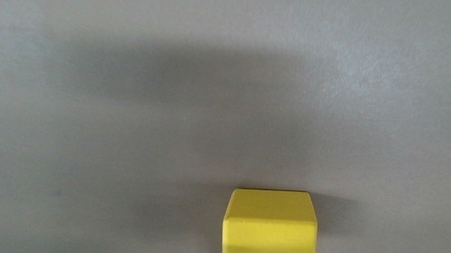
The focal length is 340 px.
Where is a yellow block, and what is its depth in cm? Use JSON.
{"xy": [270, 224], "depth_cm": 17.9}
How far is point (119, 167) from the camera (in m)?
0.219
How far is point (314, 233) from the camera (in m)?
0.179
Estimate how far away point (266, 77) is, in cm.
20.4
